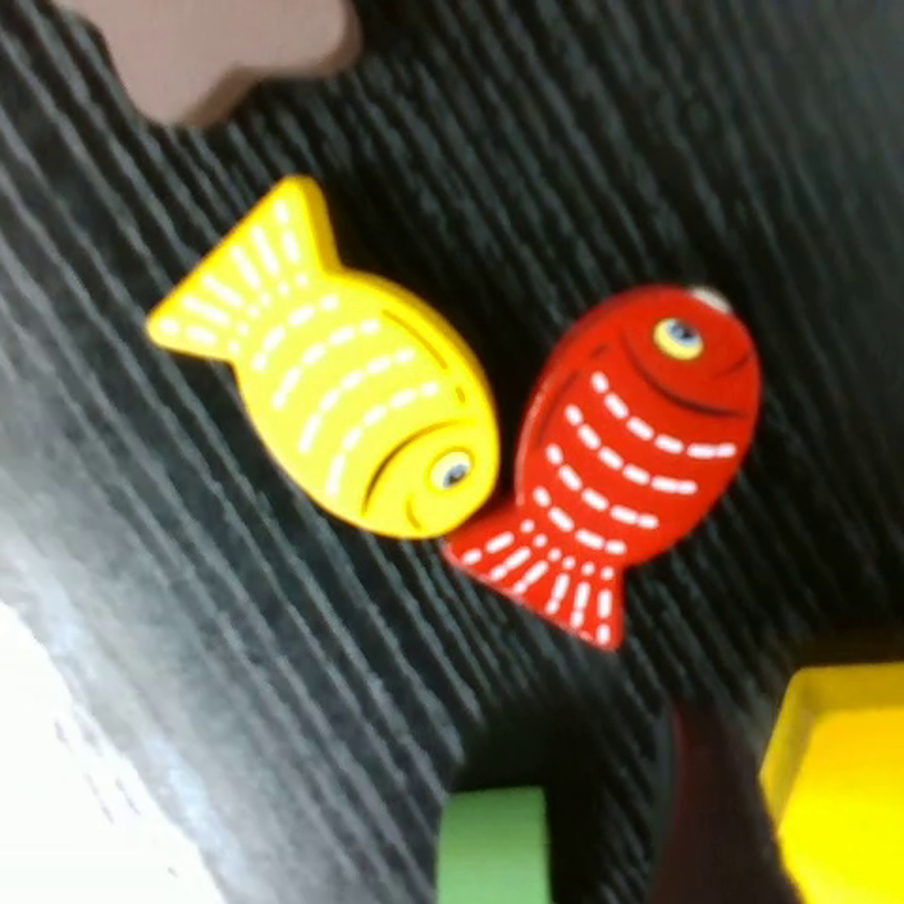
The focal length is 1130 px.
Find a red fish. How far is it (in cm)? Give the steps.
Position in the image: (620, 454)
Endpoints: (532, 609), (710, 299)
Span in the image = sqrt((710 - 532)**2 + (609 - 299)**2) = 357 px
Actual span ~ 4.0 cm
Distance = focal length * actual span / span in the image = 1130 * 4.0 / 357 = 12.7 cm
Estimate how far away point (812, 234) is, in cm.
13.1
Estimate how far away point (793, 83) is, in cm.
12.8
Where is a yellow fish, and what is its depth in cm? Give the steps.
Position in the image: (339, 403)
Endpoints: (216, 244), (478, 507)
Span in the image = sqrt((478 - 216)**2 + (507 - 244)**2) = 371 px
Actual span ~ 4.1 cm
Distance = focal length * actual span / span in the image = 1130 * 4.1 / 371 = 12.5 cm
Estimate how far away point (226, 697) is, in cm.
14.6
